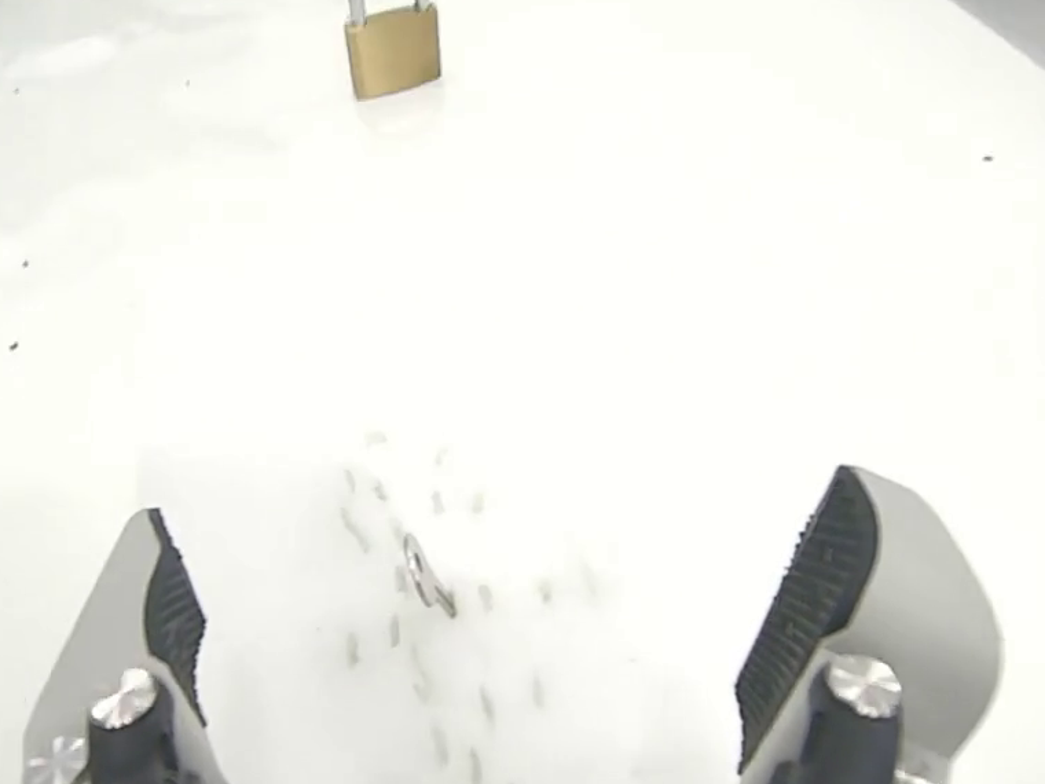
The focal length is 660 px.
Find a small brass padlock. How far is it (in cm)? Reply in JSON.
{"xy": [392, 40], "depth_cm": 30.7}
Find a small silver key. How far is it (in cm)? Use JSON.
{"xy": [429, 576], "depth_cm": 19.3}
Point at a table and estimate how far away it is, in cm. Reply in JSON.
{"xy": [802, 194], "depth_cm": 28.1}
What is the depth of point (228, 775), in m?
0.168
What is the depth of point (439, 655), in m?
0.182
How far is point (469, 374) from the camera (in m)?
0.233
